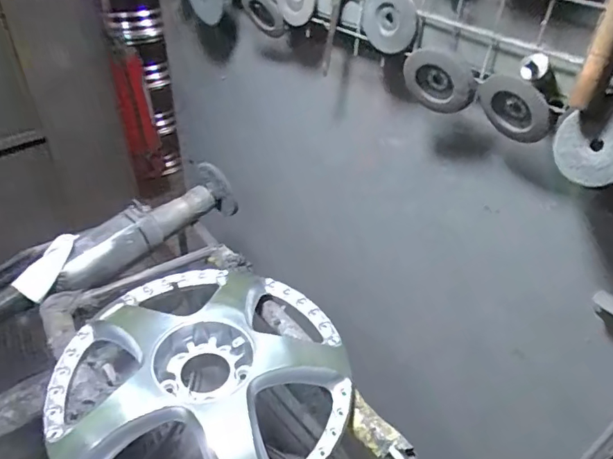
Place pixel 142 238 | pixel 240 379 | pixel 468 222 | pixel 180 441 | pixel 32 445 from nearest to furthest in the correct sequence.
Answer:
pixel 240 379, pixel 468 222, pixel 142 238, pixel 180 441, pixel 32 445

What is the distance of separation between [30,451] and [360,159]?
43.47 inches

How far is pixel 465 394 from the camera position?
918mm

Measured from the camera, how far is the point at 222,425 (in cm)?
62.4

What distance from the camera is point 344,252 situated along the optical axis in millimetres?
985

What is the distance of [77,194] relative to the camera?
4.639ft

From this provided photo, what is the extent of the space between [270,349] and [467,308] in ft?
1.219

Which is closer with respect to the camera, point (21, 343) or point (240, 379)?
point (240, 379)

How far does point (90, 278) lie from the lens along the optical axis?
841mm

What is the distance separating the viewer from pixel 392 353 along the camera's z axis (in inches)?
40.67

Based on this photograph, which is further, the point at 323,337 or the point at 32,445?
the point at 32,445

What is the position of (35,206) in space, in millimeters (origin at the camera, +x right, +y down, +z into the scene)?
(-791, -67, 1431)

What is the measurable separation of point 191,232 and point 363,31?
497mm

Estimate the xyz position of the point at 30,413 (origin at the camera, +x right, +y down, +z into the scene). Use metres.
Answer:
(-0.743, 0.495, 1.318)

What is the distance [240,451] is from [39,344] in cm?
101.1

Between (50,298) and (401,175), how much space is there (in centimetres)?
60.7

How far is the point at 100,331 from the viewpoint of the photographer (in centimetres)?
72.9

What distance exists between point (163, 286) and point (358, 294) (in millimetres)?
404

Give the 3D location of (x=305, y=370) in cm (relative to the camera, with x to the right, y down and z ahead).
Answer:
(-0.1, 19.3, 66.6)

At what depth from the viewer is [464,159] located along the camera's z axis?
701mm

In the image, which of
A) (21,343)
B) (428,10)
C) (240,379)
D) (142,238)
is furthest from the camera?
(21,343)

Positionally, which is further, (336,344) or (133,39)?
(133,39)

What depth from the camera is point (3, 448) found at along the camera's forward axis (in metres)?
1.244
